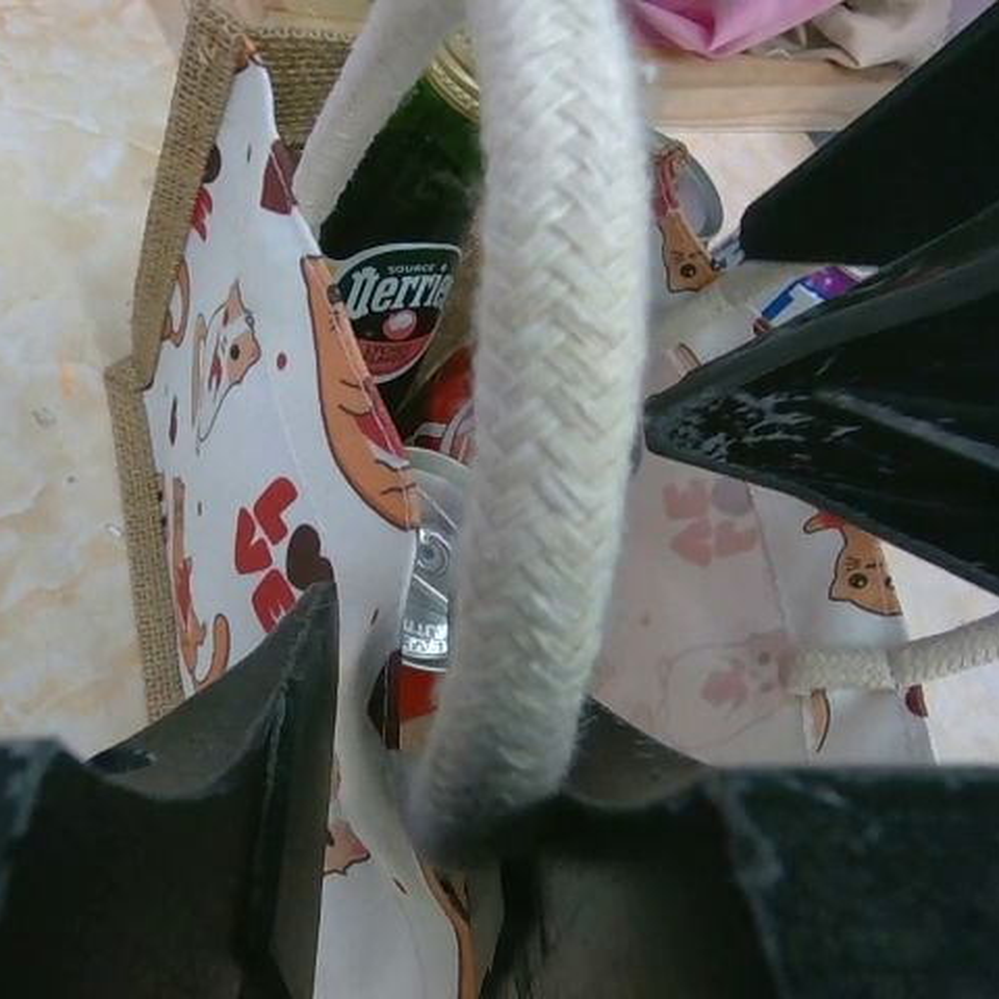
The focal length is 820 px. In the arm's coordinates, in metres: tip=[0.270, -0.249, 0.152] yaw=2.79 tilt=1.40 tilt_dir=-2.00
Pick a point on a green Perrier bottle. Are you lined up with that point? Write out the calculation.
Green Perrier bottle: pixel (390, 238)
Spot straight below the gripper: (394, 605)
Gap right in the image ≈ -0.003 m
Gap up in the image ≈ 0.089 m
Image right, in the arm's axes = (cos(yaw), sin(yaw)) = (cos(2.79), sin(2.79)) = (-0.939, 0.344)
Image up, in the arm's axes = (-sin(yaw), cos(yaw)) = (-0.344, -0.939)
Move = gap right · image right + gap up · image up = -0.003 · (-0.939, 0.344) + 0.089 · (-0.344, -0.939) = (-0.028, -0.085) m
Goal = tip + move = (0.270, -0.249) + (-0.028, -0.085) = (0.242, -0.334) m
Distance to move = √((-0.028)² + (-0.085)²) = 0.089 m
Lined up (within 0.02 m)? 0.089 ≥ 0.02, so no
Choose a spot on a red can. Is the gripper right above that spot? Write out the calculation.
Red can: pixel (446, 421)
Spot straight below the gripper: (394, 605)
Gap right in the image ≈ 0.030 m
Gap up in the image ≈ 0.070 m
Image right, in the arm's axes = (cos(yaw), sin(yaw)) = (cos(2.79), sin(2.79)) = (-0.939, 0.344)
Image up, in the arm's axes = (-sin(yaw), cos(yaw)) = (-0.344, -0.939)
Move = gap right · image right + gap up · image up = 0.030 · (-0.939, 0.344) + 0.070 · (-0.344, -0.939) = (-0.052, -0.055) m
Goal = tip + move = (0.270, -0.249) + (-0.052, -0.055) = (0.218, -0.304) m
Distance to move = √((-0.052)² + (-0.055)²) = 0.076 m
Lined up (within 0.02 m)? 0.076 ≥ 0.02, so no
